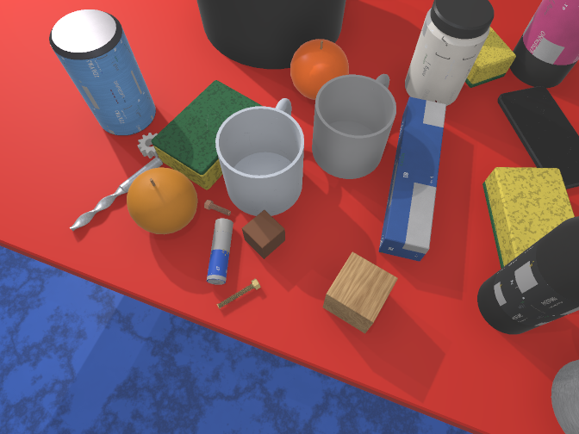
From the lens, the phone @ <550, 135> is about 49.9 centimetres away.
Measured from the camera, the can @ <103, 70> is 41.8 centimetres away.
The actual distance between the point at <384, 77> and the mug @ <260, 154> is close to 16.2 centimetres.
